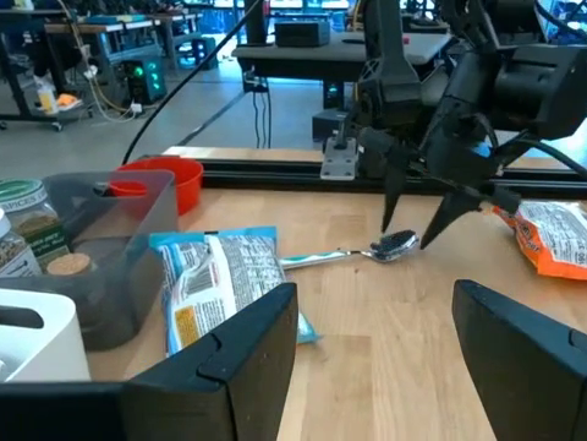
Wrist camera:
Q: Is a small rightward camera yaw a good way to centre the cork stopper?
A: No
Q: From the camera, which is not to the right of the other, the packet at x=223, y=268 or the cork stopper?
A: The cork stopper
